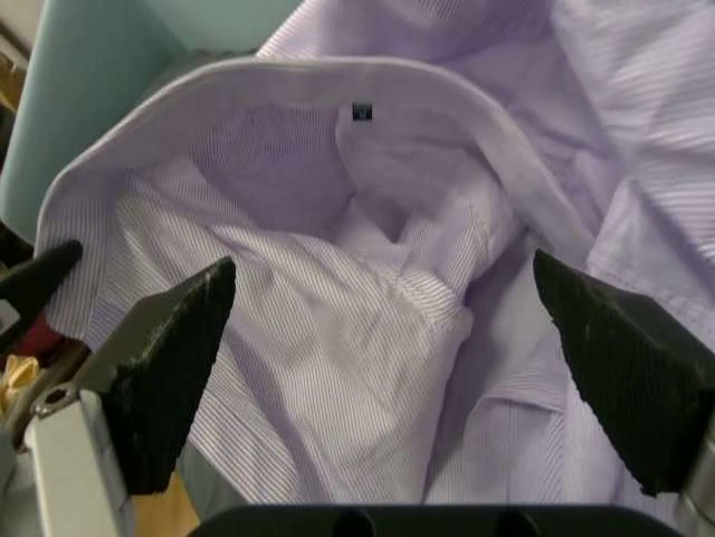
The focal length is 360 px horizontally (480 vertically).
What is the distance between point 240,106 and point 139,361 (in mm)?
163

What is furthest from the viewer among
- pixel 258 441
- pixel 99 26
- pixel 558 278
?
pixel 99 26

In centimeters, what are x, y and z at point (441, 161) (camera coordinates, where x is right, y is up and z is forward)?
(6.6, 6.0, 26.7)

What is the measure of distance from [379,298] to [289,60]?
0.112 meters

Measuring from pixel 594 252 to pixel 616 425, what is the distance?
149 millimetres

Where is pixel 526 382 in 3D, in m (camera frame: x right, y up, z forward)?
(0.109, -0.052, 0.226)

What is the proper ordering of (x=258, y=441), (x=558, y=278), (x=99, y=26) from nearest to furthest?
1. (x=558, y=278)
2. (x=258, y=441)
3. (x=99, y=26)

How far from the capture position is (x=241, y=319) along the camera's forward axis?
222 mm

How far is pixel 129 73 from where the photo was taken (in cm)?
106.0

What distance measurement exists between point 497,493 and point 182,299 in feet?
0.668

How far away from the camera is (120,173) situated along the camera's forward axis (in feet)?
0.658

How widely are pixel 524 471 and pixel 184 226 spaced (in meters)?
0.226

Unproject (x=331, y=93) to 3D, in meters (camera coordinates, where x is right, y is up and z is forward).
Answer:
(-0.013, 0.077, 0.209)

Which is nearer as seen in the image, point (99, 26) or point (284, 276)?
point (284, 276)

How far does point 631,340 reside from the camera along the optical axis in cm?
8.0

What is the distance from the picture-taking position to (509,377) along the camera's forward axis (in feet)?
0.779

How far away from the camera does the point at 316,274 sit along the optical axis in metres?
0.224

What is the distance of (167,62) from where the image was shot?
3.707ft

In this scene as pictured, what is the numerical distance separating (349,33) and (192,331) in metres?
0.165

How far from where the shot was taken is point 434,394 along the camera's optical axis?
0.743 feet

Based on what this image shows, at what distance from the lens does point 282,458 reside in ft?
0.665

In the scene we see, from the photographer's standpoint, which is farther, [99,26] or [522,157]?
[99,26]

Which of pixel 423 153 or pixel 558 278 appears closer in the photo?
pixel 558 278
